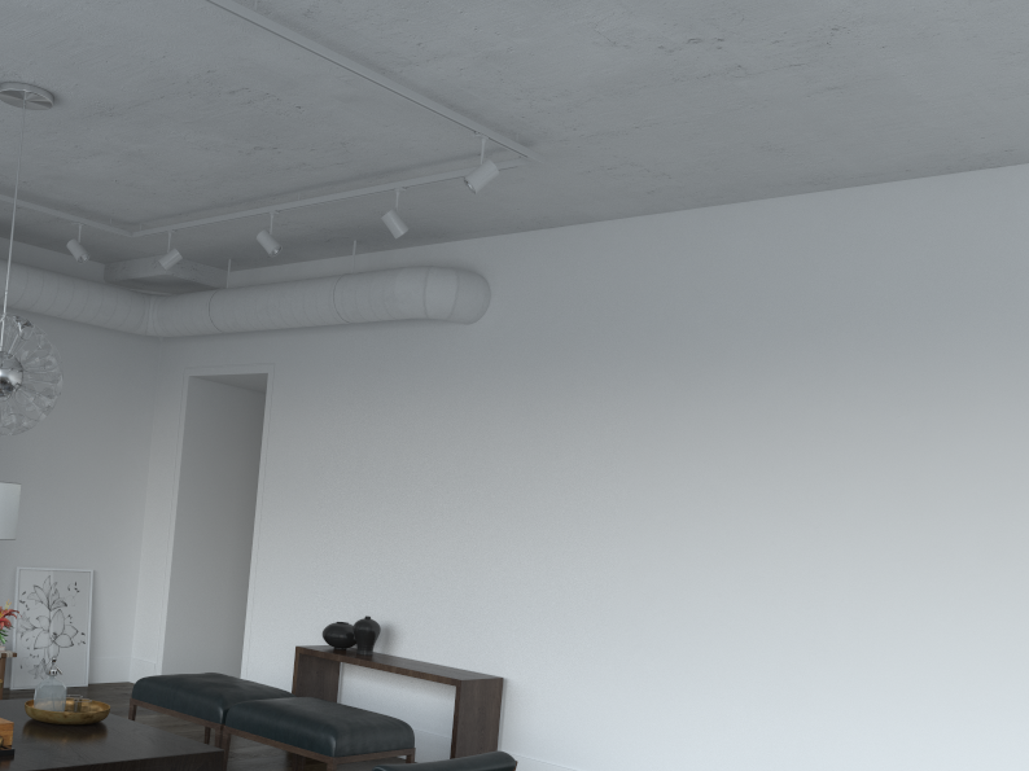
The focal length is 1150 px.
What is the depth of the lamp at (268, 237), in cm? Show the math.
Endpoints: (269, 212), (277, 255)
True span ≈ 24.7 cm
Span in pixels = sqrt((277 - 269)^2 + (255 - 212)^2) = 44 px
Distance = focal length * true span / span in pixels = 1150 * 24.7 / 44 = 645.6 cm
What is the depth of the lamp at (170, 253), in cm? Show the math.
Endpoints: (172, 231), (158, 265)
True span ≈ 23.0 cm
Span in pixels = sqrt((172 - 158)^2 + (265 - 231)^2) = 37 px
Distance = focal length * true span / span in pixels = 1150 * 23.0 / 37 = 714.9 cm
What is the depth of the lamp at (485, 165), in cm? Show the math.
Endpoints: (487, 138), (467, 187)
True span ≈ 22.4 cm
Span in pixels = sqrt((487 - 467)^2 + (187 - 138)^2) = 53 px
Distance = focal length * true span / span in pixels = 1150 * 22.4 / 53 = 486.0 cm
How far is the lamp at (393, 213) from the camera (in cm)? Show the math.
Endpoints: (395, 188), (405, 234)
True span ≈ 23.8 cm
Span in pixels = sqrt((405 - 395)^2 + (234 - 188)^2) = 47 px
Distance = focal length * true span / span in pixels = 1150 * 23.8 / 47 = 582.3 cm
